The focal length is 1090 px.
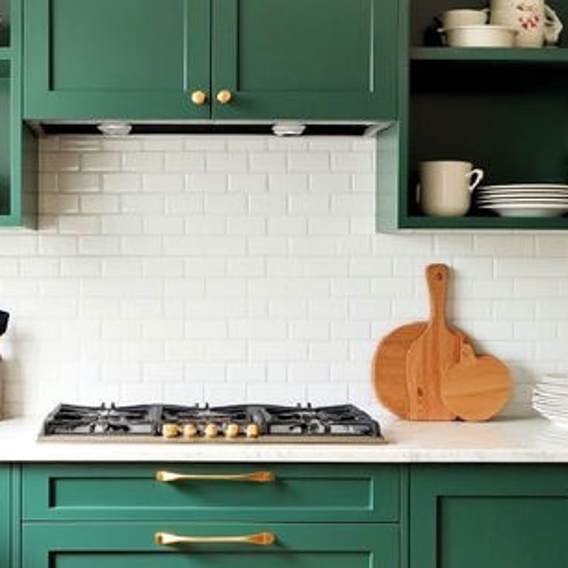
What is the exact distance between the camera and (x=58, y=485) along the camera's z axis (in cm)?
269

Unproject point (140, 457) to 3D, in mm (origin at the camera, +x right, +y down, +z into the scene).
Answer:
(-353, 424, 2678)

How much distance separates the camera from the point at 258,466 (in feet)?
8.93

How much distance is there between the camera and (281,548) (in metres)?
2.73

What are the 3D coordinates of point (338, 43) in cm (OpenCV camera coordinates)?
(14, -63, 286)

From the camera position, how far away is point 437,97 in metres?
3.27

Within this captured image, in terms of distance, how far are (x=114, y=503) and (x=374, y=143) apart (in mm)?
1301

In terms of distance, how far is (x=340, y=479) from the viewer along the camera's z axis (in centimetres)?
273

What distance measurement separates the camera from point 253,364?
3.25 meters

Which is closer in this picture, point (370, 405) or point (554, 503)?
point (554, 503)

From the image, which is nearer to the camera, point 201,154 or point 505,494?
point 505,494

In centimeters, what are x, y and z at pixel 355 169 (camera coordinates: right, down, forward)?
(21, -34, 325)

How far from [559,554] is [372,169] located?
1202 millimetres

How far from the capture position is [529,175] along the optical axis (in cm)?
328

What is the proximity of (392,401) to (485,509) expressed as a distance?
55 cm

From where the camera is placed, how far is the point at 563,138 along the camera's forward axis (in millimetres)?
3278

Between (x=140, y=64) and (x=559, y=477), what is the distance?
150cm

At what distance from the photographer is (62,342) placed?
323 cm

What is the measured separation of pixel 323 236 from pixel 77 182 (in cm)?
75

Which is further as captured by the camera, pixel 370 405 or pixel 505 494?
pixel 370 405

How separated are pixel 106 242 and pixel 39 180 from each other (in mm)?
265
